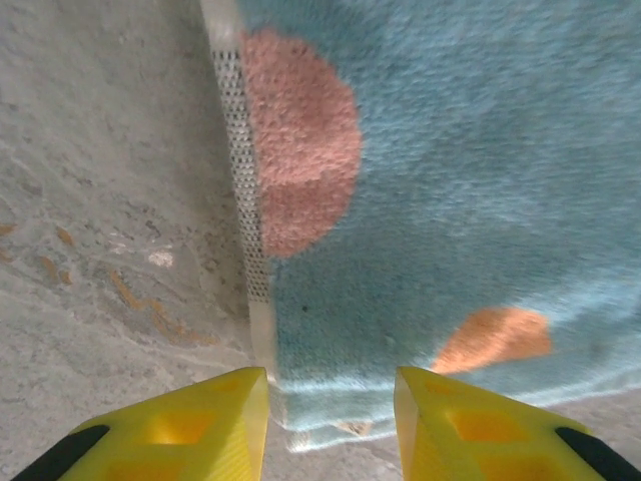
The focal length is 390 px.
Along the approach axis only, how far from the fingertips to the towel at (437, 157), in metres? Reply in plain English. The towel is 0.023 m ahead.
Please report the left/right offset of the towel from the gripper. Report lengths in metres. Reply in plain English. Just about 0.025 m to the right.
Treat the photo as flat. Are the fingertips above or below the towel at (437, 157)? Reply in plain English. In the photo, the fingertips are below the towel at (437, 157).
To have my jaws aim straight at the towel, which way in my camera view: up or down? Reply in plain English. Looks like up.
